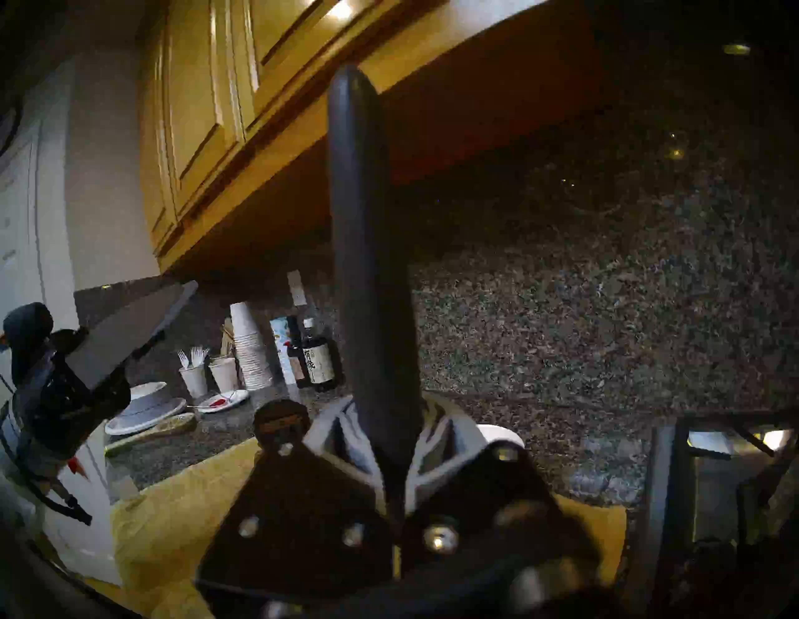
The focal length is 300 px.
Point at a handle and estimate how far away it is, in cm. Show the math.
Pixel: (373, 291)
Opposite edges: (336, 284), (406, 277)
Span in the image = sqrt((406 - 336)^2 + (284 - 277)^2) = 70 px
Actual span ≈ 1.9 cm
Distance = focal length * actual span / span in the image = 300 * 1.9 / 70 = 8.1 cm
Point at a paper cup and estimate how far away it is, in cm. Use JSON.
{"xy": [223, 368], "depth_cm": 99.2}
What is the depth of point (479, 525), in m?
0.056
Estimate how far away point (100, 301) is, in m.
0.862
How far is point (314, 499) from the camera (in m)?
0.063
